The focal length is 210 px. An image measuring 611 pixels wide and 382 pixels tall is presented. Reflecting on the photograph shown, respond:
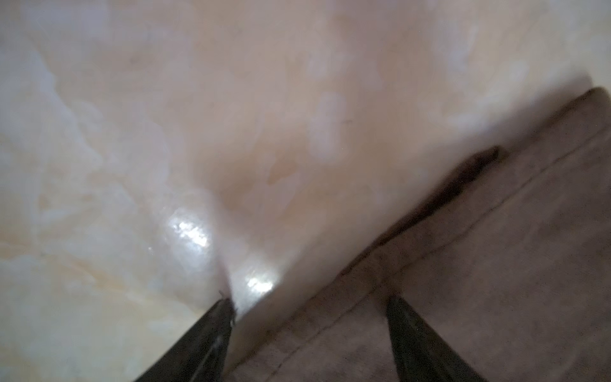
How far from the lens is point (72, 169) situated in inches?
2.93

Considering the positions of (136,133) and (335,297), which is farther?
(335,297)

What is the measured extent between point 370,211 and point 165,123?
0.085 meters

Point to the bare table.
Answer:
(165, 132)

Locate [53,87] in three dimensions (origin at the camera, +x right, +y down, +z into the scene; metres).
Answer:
(-0.082, -0.030, 0.069)

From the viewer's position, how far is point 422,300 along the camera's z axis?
0.101 metres

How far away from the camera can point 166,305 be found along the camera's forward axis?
9.1cm

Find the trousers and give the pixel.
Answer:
[496,264]

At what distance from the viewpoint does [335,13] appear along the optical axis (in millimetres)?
74

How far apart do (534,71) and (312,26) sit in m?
0.093

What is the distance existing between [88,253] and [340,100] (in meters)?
0.111

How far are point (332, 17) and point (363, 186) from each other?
59 millimetres

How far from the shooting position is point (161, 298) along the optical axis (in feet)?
0.294

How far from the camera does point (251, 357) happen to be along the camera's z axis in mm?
97

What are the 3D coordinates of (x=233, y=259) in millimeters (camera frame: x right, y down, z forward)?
(-32, 28, 90)

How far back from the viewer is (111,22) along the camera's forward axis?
67mm

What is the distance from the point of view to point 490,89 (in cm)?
8.7
